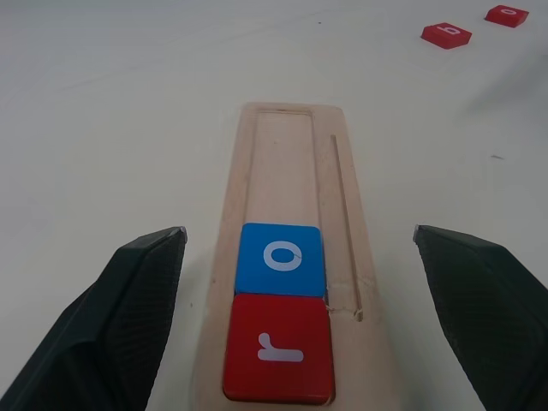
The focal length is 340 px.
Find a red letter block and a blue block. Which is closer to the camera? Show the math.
Red letter block: pixel (443, 34), depth: about 29.6 cm
Blue block: pixel (280, 257), depth: about 12.3 cm
Compare the depths: 12.3 < 29.6
Answer: blue block
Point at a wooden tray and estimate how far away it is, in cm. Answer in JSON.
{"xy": [292, 173], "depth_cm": 16.7}
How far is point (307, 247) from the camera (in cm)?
12.6
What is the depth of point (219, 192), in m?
0.16
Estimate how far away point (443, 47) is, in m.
0.30
